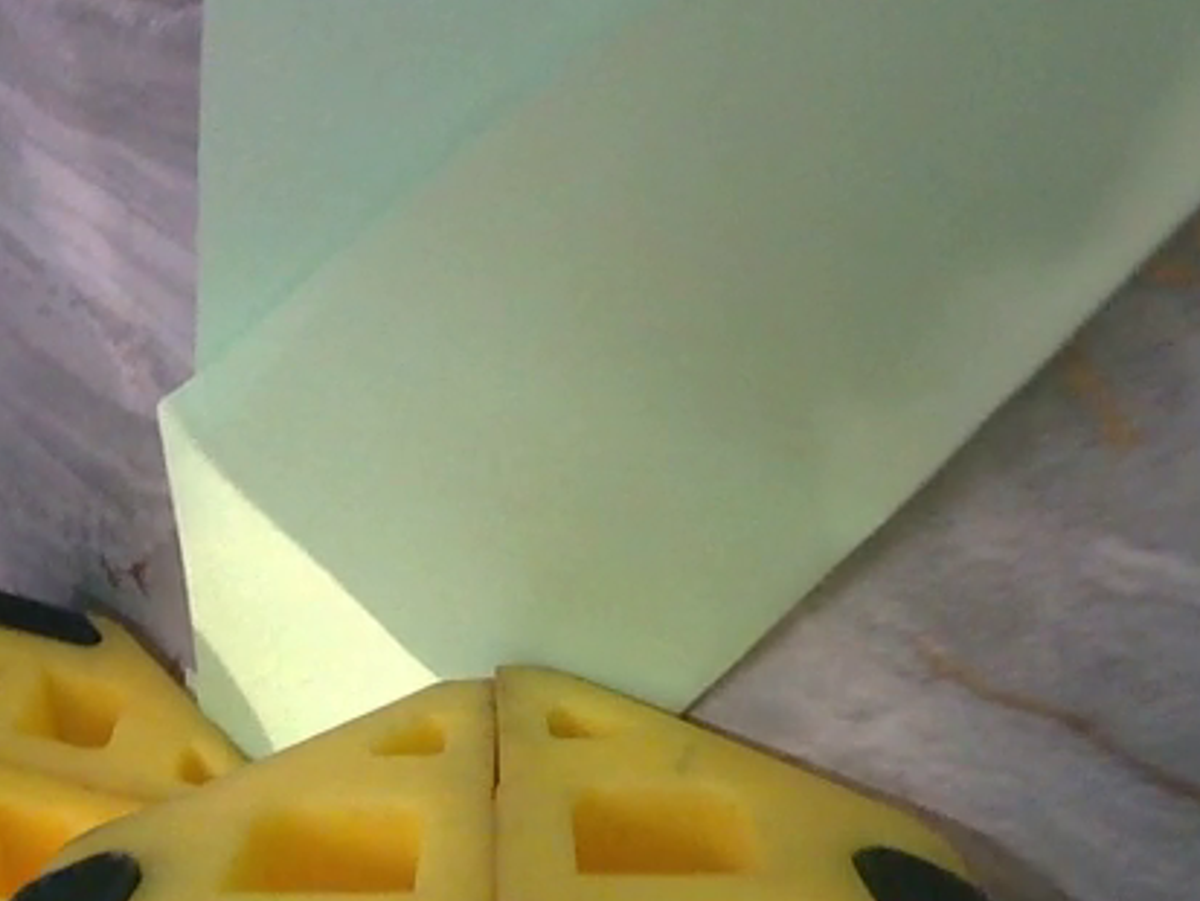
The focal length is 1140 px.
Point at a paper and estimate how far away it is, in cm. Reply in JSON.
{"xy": [614, 379], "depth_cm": 7.9}
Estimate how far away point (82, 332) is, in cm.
13.8
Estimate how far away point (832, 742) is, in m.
0.07
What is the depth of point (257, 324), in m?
0.11
